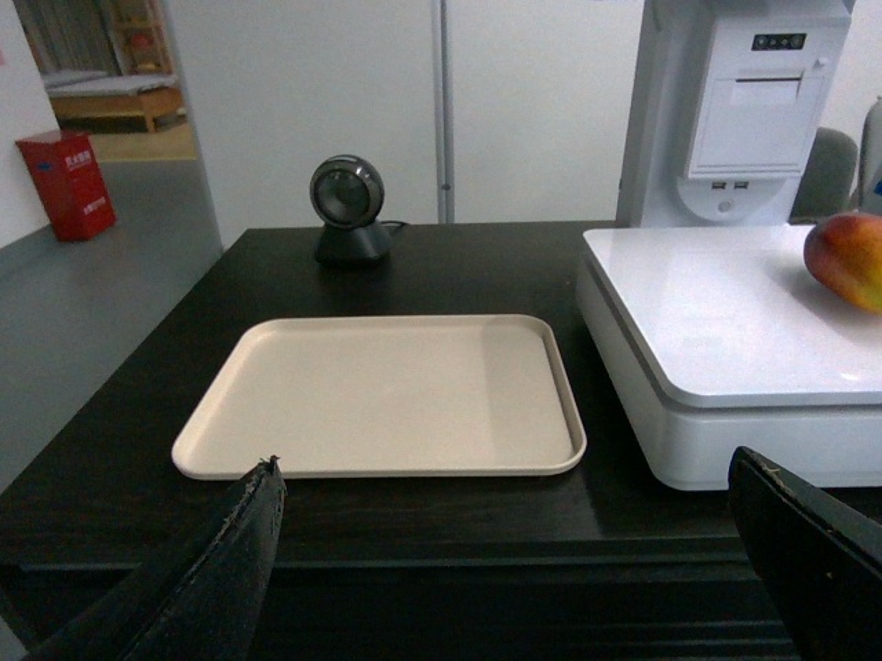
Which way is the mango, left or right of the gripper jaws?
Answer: Right
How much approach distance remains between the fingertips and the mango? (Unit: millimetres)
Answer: 298 mm
